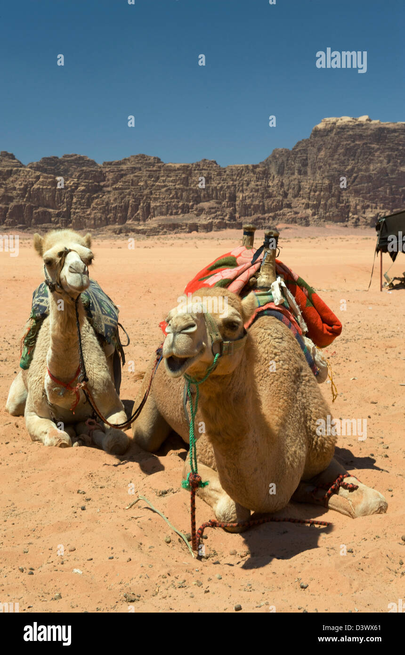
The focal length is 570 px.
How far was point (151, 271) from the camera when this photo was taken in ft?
79.7

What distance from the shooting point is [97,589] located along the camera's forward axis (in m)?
3.19

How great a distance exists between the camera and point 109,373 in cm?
618

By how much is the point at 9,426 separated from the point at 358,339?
680 centimetres

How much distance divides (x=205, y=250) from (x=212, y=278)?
44.8 meters

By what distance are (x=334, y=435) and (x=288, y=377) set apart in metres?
0.62

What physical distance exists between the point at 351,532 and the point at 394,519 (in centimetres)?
32

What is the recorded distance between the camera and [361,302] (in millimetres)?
16328

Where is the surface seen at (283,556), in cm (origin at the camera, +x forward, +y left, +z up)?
(356, -51, -144)

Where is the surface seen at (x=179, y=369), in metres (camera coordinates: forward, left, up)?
(2.61, 0.11, -0.19)

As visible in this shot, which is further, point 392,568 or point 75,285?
point 75,285

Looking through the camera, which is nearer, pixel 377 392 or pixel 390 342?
pixel 377 392

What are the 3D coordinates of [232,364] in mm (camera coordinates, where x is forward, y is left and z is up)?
(3004, -161, -196)

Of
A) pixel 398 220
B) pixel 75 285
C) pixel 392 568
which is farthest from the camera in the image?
pixel 398 220

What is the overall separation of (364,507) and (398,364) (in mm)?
4981

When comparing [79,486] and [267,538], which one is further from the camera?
[79,486]

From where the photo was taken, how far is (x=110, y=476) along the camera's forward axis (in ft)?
16.9

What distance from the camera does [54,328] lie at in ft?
17.1

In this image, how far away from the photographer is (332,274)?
24.1m

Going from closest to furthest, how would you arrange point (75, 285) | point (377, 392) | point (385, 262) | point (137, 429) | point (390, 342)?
point (75, 285) < point (137, 429) < point (377, 392) < point (390, 342) < point (385, 262)

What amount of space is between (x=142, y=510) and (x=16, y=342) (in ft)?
24.4

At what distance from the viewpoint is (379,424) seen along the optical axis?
20.6ft

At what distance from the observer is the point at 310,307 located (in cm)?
527
